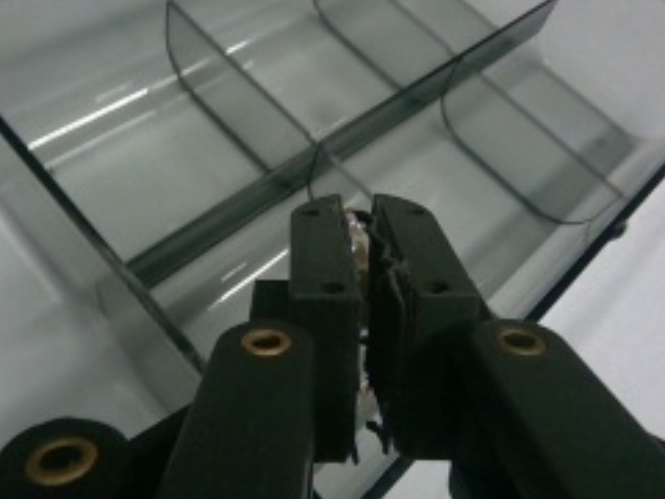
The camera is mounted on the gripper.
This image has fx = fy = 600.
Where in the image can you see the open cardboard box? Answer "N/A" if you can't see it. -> N/A
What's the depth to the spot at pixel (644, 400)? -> approx. 0.167 metres
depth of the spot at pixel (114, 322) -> approx. 0.130 metres
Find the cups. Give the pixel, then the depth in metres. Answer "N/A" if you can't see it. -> N/A
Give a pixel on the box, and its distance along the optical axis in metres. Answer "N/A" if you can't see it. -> (126, 159), 0.159 metres
